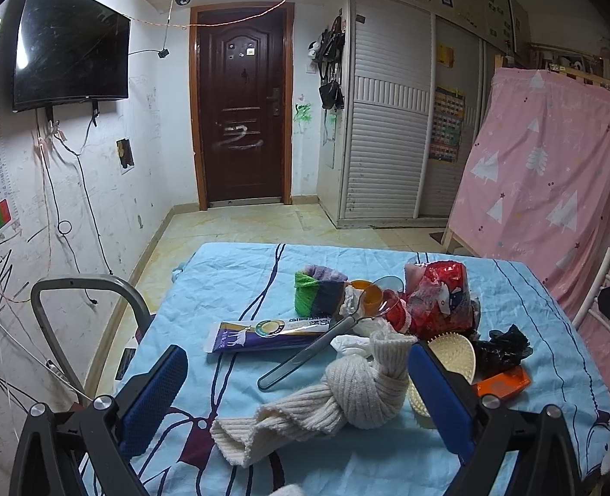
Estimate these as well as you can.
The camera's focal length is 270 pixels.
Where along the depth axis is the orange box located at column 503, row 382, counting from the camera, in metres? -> 0.161 m
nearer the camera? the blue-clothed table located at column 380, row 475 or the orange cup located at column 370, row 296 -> the blue-clothed table
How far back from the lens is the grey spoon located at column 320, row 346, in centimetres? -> 20.6 cm
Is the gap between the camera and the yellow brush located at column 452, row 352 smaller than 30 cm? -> yes
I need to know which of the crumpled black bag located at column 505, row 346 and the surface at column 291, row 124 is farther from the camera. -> the surface at column 291, row 124
